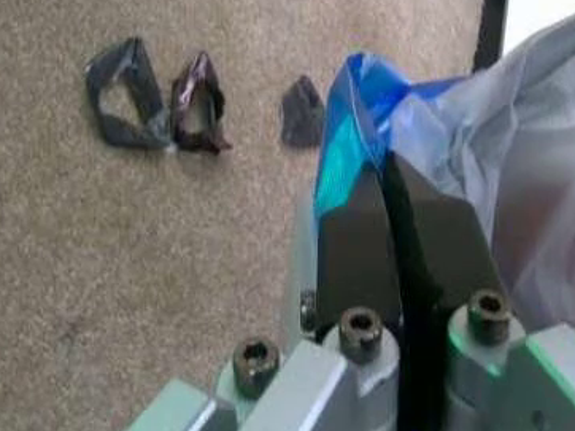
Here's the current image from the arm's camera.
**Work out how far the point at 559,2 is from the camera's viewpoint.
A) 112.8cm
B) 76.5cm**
B

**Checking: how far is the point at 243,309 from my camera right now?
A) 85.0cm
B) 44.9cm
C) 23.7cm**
B

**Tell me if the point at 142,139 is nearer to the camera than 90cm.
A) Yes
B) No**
A

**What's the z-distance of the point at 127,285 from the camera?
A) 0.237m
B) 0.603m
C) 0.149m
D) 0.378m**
D

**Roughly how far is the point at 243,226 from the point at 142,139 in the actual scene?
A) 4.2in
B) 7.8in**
A

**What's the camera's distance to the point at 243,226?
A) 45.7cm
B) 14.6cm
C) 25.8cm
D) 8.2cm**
A

